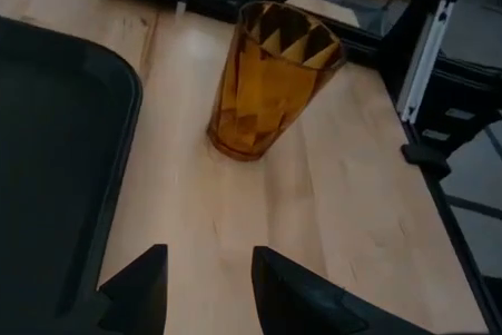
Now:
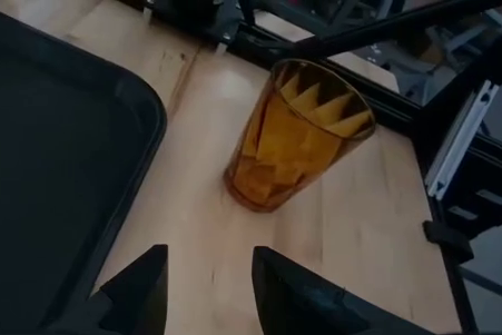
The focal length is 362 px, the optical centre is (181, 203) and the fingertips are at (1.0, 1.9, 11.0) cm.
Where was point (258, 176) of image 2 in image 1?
[241, 126]
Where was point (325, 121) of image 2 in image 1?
[296, 60]
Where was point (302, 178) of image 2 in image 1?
[283, 120]
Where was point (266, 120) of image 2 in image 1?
[241, 69]
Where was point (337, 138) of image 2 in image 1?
[313, 71]
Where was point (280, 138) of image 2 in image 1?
[257, 84]
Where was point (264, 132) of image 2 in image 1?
[240, 81]
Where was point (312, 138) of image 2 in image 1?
[287, 77]
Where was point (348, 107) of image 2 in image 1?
[311, 46]
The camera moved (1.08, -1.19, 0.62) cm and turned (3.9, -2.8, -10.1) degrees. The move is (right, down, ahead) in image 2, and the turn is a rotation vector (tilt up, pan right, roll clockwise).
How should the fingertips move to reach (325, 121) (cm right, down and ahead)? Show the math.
Match in image 1: (296, 60)
Lens distortion: small, but there's too little parallax to triangulate reliably
Estimated depth: about 30.4 cm
Right of the camera = (x - centre x) * depth / focal length = (325 - 181) * 30.4 / 362 = 12.1 cm
Down from the camera = (y - centre y) * depth / focal length = (121 - 203) * 30.4 / 362 = -6.9 cm
From the fingertips = (right, down, depth) - fingertips = (12.1, -6.9, 30.4) - (1.0, 1.9, 11.0) = (11.1, -8.8, 19.4) cm
Would closing now pinch that exact spot? no
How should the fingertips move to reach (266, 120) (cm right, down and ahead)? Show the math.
Match in image 1: (241, 69)
Lens distortion: small
Without the rotation = (241, 69) rotated by (-3.9, 2.8, 10.1) degrees = (278, 109)
Parallax in x = 278 - 266 = 12 px
Pixels from centre = 278 - 181 = 97 px
Depth = (focal length * move right - pixels from centre * move ahead) / parallax = (362 * 1.08 - 97 * 0.62) / 12 = (390.96 - 60.14) / 12 = 330.82 / 12 = 27.6 cm
Right of the camera = (x - centre x) * depth / focal length = (266 - 181) * 27.6 / 362 = 6.5 cm
Down from the camera = (y - centre y) * depth / focal length = (120 - 203) * 27.6 / 362 = -6.3 cm
From the fingertips = (right, down, depth) - fingertips = (6.5, -6.3, 27.6) - (1.0, 1.9, 11.0) = (5.5, -8.2, 16.6) cm
Would closing now pinch that exact spot? no
